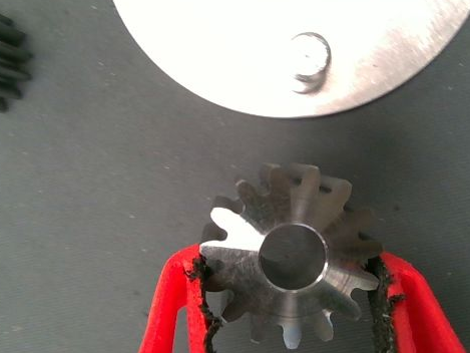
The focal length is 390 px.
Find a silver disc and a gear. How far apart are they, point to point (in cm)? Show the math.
Silver disc: pixel (217, 31), depth ≈ 13.8 cm
Gear: pixel (285, 247), depth ≈ 8.8 cm
Gap across the image ≈ 6.9 cm
Depth gap = 13.8 - 8.8 = 5.0 cm
Distance = sqrt(gap across the image^2 + depth gap^2) = sqrt(6.9^2 + 5.0^2) = 8.5 cm
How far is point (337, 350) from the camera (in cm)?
14.3
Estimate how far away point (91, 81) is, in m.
0.149
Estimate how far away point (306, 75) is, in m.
0.119
